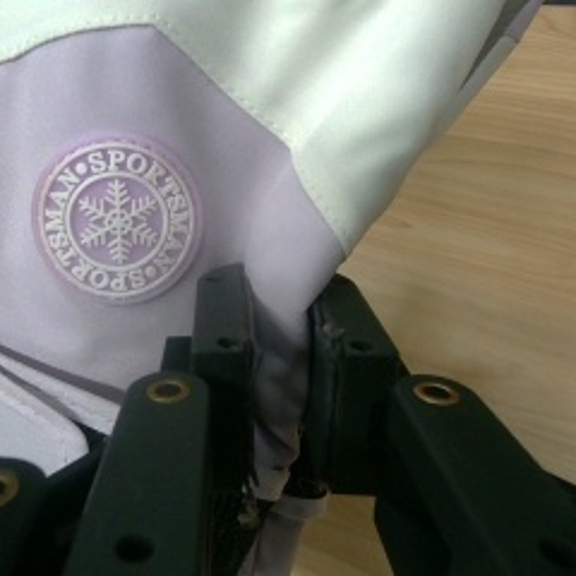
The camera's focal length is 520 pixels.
The width across the round snowflake badge works out to 2.8 cm.
The photo places the round snowflake badge at a depth of 9.2 cm.
